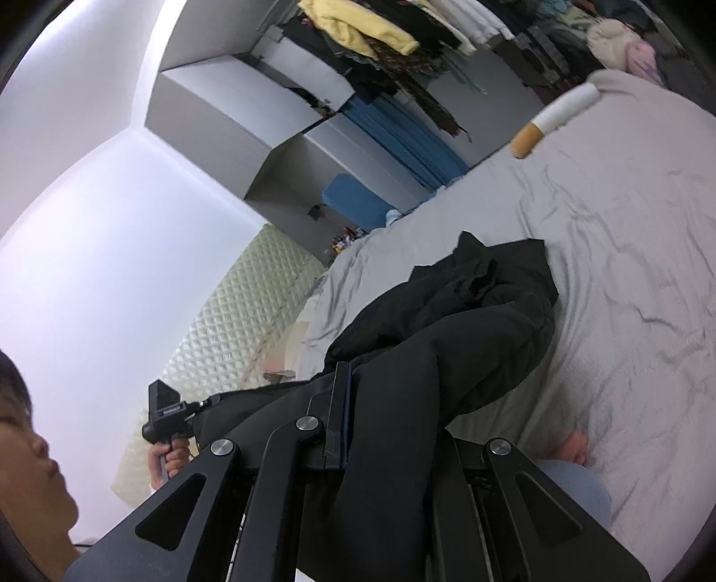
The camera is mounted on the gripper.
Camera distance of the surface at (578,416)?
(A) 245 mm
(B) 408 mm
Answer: (A)
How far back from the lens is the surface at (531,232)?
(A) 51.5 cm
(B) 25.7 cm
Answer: (A)
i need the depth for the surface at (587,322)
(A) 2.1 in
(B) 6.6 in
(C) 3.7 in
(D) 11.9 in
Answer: (D)
